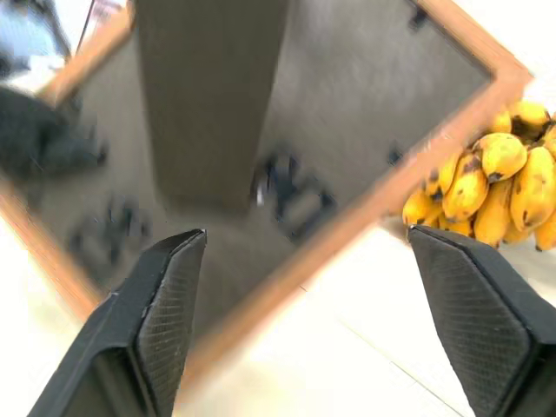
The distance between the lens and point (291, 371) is 25.7 centimeters.
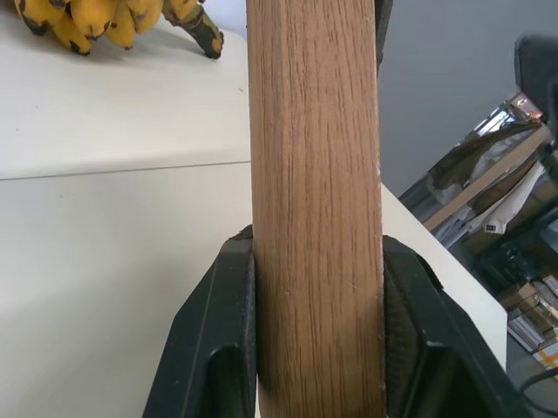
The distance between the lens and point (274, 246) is 7.6 centimeters.
